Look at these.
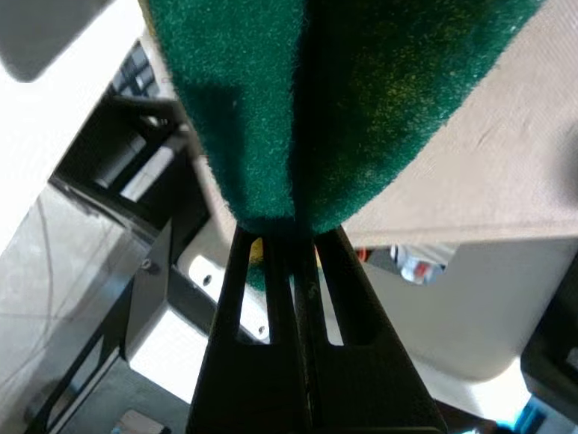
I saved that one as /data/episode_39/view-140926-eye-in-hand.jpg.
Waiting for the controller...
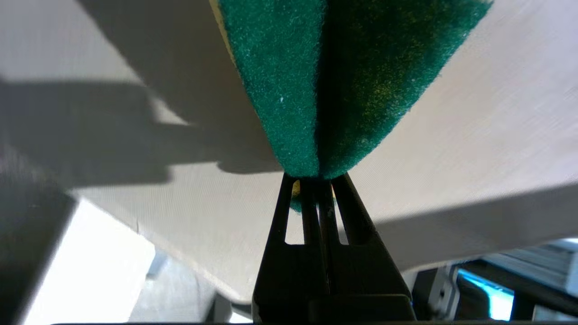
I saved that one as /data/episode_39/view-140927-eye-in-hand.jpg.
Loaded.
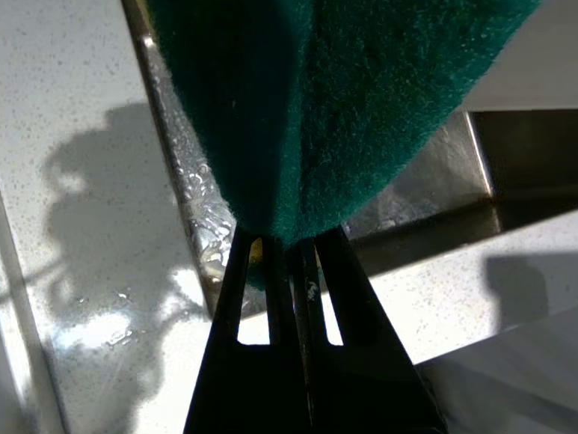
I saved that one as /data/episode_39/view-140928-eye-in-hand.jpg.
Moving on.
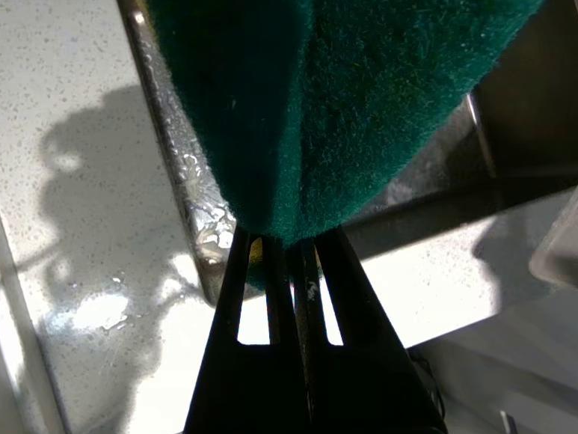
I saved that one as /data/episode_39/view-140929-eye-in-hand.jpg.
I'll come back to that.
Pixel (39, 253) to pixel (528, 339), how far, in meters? 0.761 metres.
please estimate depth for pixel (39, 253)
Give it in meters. 0.347 metres.
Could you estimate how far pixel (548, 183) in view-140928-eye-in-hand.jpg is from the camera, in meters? 0.605 metres.
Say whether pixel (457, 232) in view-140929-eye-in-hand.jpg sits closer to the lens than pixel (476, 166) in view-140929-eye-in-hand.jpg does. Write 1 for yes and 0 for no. 1
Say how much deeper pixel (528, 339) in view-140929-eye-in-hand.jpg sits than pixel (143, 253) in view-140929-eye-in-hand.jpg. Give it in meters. 0.451 metres.
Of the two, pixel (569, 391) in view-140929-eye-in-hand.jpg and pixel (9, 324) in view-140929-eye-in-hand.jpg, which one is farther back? Pixel (569, 391) in view-140929-eye-in-hand.jpg.
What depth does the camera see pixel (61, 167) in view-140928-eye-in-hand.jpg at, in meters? 0.364 metres.
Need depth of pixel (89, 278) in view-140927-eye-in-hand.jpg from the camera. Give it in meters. 0.277 metres.
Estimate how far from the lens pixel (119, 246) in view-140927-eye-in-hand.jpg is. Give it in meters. 0.293 metres.
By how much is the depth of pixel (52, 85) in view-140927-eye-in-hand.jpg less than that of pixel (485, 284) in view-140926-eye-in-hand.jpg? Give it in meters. 0.103 metres.
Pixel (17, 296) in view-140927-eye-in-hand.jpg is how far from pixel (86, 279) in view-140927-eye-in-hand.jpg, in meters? 0.048 metres.
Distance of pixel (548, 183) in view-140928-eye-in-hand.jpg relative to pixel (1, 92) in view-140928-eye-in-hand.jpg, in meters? 0.585 metres.
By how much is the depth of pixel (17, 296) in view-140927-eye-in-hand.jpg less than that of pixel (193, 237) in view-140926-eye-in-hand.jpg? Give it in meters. 0.154 metres.
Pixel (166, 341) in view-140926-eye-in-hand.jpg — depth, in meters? 0.366 metres.
